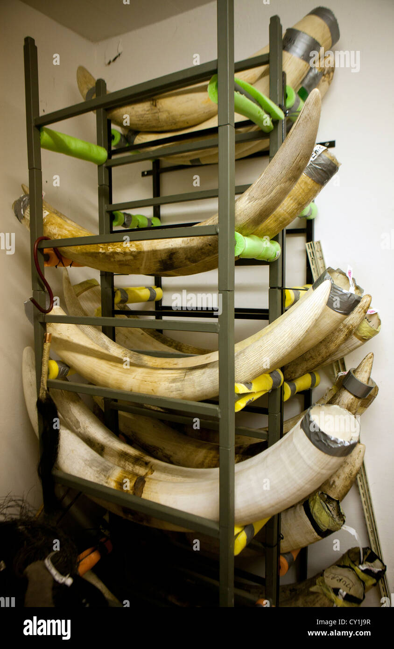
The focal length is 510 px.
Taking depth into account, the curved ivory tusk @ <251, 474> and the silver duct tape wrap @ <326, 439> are 0.3 meters apart.
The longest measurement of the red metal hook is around 0.3 meters.
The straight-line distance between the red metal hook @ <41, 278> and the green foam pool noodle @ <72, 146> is 0.5 meters.
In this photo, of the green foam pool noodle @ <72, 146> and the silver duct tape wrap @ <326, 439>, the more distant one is the green foam pool noodle.
